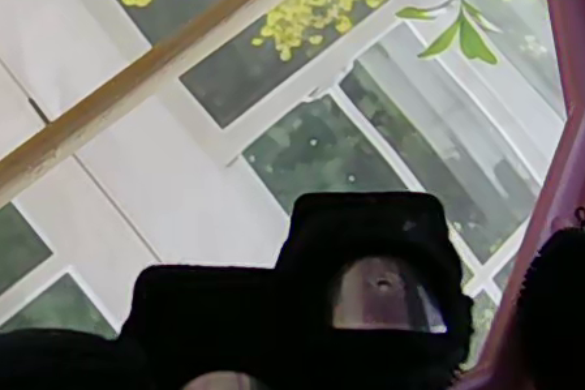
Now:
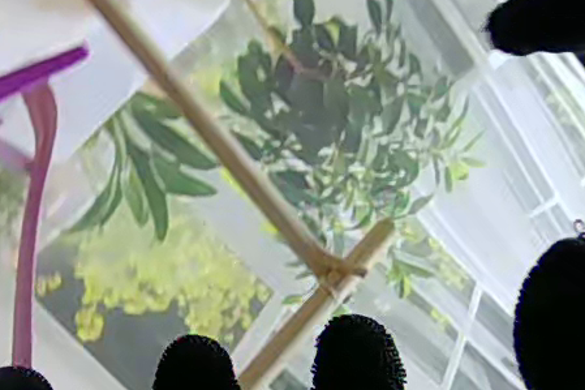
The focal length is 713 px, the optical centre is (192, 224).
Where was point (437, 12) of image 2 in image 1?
out of view
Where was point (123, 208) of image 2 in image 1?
out of view
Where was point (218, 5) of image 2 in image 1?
out of view
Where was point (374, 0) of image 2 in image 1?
out of view
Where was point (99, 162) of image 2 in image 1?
out of view
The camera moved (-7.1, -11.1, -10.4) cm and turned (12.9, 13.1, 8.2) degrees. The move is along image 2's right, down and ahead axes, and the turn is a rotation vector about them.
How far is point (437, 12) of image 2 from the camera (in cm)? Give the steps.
Same point in image 1: out of view, so can't triangulate
Depth ≈ 80.8 cm
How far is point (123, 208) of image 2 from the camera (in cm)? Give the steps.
Same point in image 1: out of view, so can't triangulate
Depth ≈ 60.2 cm
